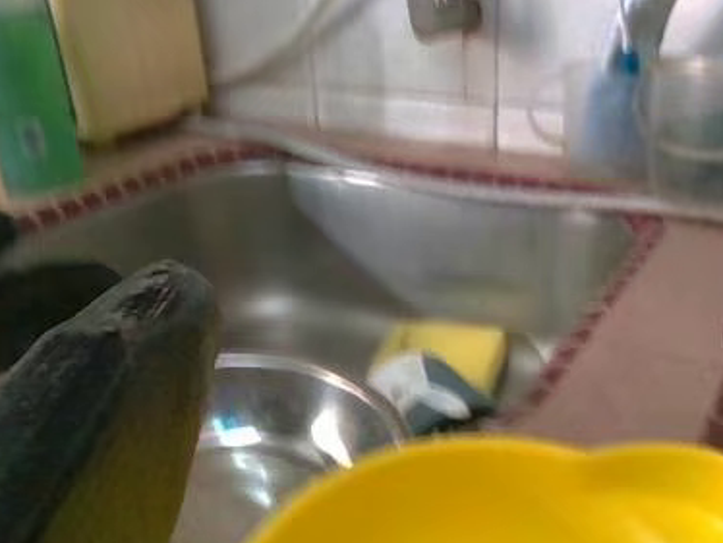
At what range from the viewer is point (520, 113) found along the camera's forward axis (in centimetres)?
63.6

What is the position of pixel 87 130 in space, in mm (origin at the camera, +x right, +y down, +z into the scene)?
(-232, -120, 676)

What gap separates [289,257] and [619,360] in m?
0.410

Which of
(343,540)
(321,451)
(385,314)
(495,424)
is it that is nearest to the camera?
(343,540)

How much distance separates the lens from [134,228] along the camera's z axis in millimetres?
644

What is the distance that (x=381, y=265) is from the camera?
662 millimetres

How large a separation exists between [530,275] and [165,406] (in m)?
0.522

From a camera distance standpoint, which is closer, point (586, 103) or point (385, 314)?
point (586, 103)

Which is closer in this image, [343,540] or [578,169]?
[343,540]

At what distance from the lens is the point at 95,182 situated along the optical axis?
0.641 m

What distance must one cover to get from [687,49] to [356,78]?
0.296 m

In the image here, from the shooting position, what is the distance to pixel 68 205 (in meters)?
0.609

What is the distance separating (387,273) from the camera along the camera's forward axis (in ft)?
2.169

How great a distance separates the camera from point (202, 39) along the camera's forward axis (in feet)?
2.631

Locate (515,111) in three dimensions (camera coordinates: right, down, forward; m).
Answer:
(0.128, -0.134, 0.638)

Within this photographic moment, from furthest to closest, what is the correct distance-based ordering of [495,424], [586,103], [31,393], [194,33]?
[194,33]
[586,103]
[495,424]
[31,393]

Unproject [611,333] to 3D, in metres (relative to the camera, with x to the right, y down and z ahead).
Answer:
(0.120, 0.030, 0.364)

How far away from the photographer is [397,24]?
672 mm

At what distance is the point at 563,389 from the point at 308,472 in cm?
11.8

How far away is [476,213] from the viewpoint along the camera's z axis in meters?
0.586

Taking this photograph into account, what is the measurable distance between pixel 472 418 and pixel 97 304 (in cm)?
38.8

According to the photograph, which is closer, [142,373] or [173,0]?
[142,373]
